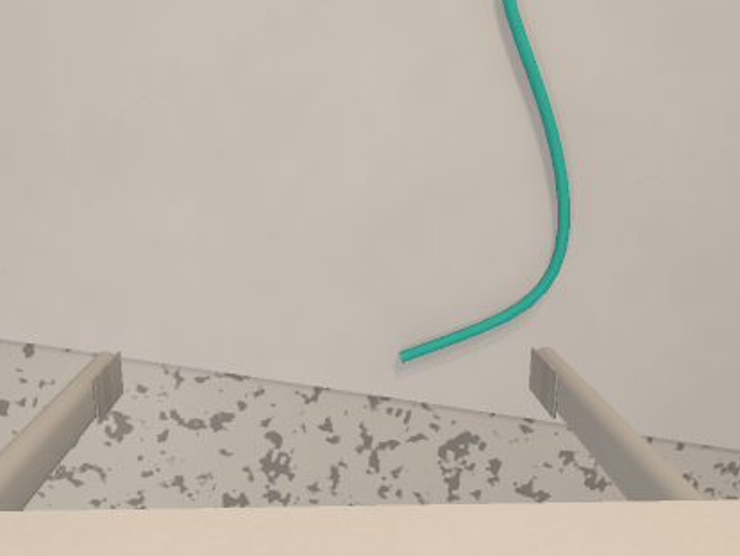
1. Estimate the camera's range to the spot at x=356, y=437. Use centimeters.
31.0 centimetres
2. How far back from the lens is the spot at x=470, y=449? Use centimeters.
31.7 centimetres
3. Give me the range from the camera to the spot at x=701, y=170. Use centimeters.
28.3 centimetres
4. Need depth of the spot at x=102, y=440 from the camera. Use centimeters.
29.9 centimetres
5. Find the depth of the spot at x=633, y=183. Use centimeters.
28.2 centimetres
